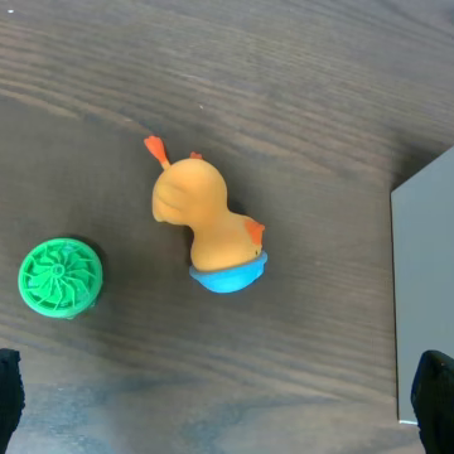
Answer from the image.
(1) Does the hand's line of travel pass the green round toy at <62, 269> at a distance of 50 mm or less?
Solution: no
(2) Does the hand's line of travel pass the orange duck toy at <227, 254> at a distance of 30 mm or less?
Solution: no
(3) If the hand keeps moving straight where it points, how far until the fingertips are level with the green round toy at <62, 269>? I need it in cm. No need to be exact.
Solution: About 15 cm.
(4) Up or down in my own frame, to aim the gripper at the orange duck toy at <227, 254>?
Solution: It's down.
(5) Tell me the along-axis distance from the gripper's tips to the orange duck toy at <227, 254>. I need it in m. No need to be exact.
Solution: Estimated 0.16 m.
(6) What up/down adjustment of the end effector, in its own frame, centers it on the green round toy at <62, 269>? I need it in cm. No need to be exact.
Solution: Shift 7 cm down.
